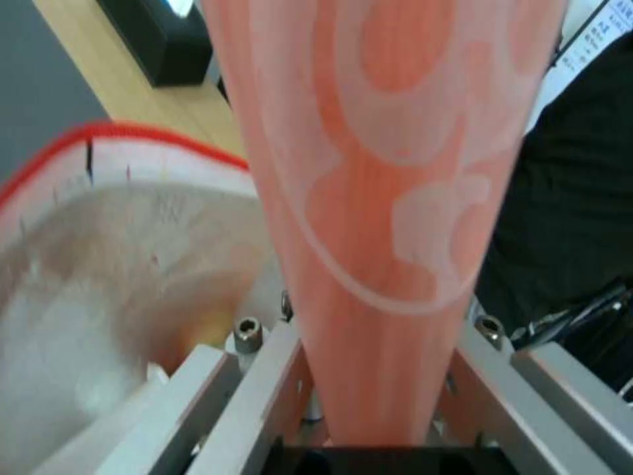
- distance camera to the spot at 181,178: 190 mm
- range the spot at 181,178 to the spot at 612,273: 735 mm
- nearer of the spot at 36,64 and the spot at 137,97: The spot at 36,64
- farther target (the spot at 551,270, the spot at 17,147): The spot at 551,270
- the spot at 612,273 z distance from camera: 578 mm
- the spot at 158,70 distance from viewpoint: 598 mm
- distance from the spot at 137,97 to the spot at 158,70: 74 mm
